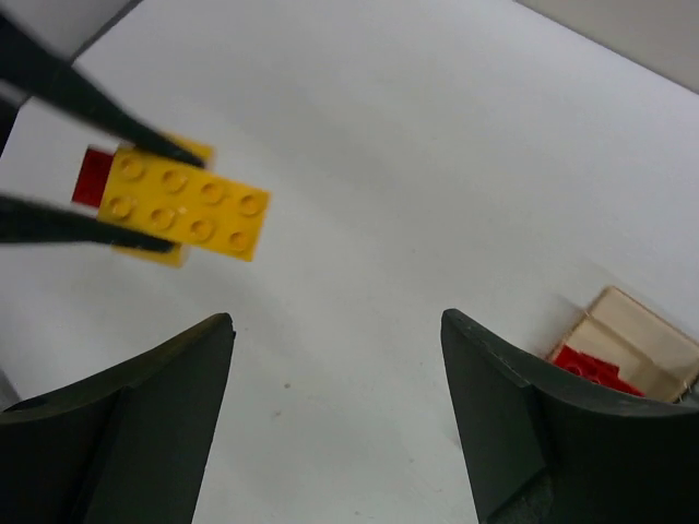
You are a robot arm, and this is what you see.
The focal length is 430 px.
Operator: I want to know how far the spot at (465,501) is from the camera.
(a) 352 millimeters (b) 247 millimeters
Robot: a
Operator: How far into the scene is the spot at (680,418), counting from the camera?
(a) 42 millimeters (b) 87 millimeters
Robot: a
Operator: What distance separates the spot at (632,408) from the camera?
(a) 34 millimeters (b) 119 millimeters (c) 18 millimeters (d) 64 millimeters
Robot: d
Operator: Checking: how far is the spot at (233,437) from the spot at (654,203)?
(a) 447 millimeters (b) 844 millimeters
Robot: a
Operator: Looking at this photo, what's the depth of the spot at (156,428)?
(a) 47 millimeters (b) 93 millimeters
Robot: b
